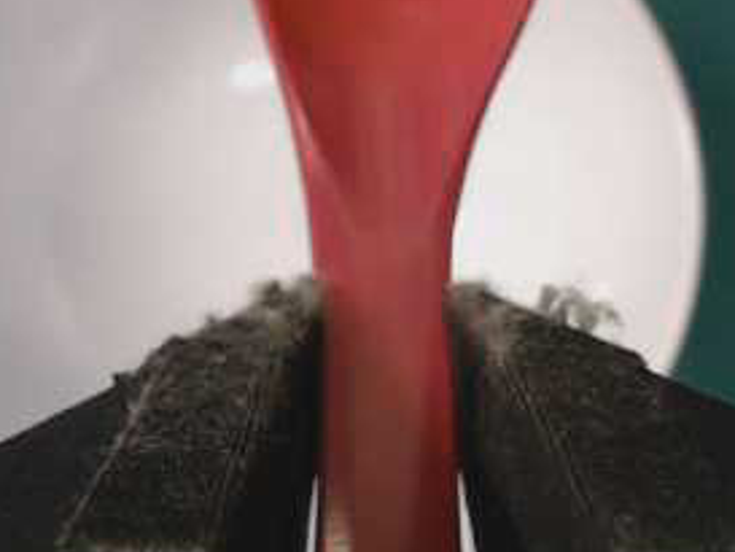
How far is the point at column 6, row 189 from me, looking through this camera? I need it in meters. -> 0.366 m
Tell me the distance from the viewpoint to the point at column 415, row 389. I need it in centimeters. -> 15.9 cm
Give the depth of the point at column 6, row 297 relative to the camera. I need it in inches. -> 14.2 in
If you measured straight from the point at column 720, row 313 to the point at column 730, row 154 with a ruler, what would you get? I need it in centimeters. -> 3.8 cm
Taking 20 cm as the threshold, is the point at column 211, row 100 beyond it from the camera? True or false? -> true
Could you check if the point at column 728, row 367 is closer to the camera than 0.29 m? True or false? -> false
